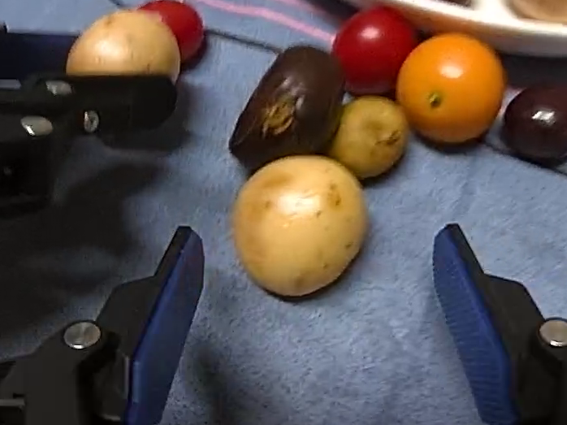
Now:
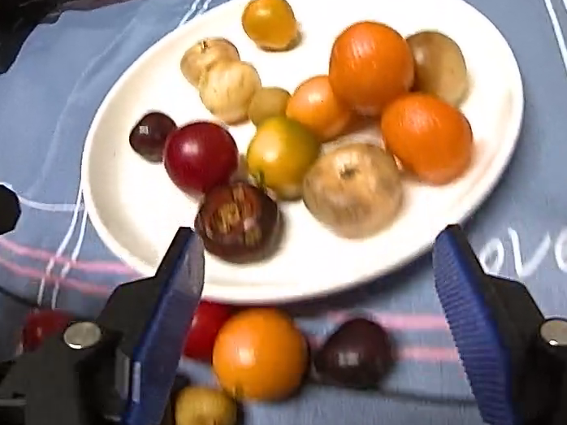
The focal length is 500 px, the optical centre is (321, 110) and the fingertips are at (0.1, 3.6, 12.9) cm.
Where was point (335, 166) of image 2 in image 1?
out of view
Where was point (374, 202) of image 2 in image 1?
out of view
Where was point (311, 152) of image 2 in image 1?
out of view
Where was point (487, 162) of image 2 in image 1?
out of view
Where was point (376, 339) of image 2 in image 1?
out of view
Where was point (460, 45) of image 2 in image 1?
out of view
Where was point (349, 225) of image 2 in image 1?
[551, 7]
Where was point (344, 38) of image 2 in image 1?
out of view
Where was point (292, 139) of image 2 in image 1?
out of view
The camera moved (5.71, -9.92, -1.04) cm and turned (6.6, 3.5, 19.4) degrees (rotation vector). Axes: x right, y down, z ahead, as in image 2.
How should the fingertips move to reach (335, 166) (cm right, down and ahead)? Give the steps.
Match in image 1: out of view, so can't triangulate
Depth ≈ 22.4 cm
Right of the camera = (x - centre x) × depth / focal length = (335 - 321) × 22.4 / 500 = 0.6 cm
Down from the camera = (y - centre y) × depth / focal length = (166 - 110) × 22.4 / 500 = 2.5 cm
From the fingertips = (right, down, depth) - fingertips = (0.6, 2.5, 22.4) - (0.1, 3.6, 12.9) = (0.5, -1.1, 9.5) cm
Between the fingers? no
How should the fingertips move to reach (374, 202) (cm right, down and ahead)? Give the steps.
Match in image 1: out of view, so can't triangulate
Depth ≈ 21.3 cm
Right of the camera = (x - centre x) × depth / focal length = (374 - 321) × 21.3 / 500 = 2.3 cm
Down from the camera = (y - centre y) × depth / focal length = (202 - 110) × 21.3 / 500 = 3.9 cm
From the fingertips = (right, down, depth) - fingertips = (2.3, 3.9, 21.3) - (0.1, 3.6, 12.9) = (2.2, 0.3, 8.4) cm
Between the fingers? no
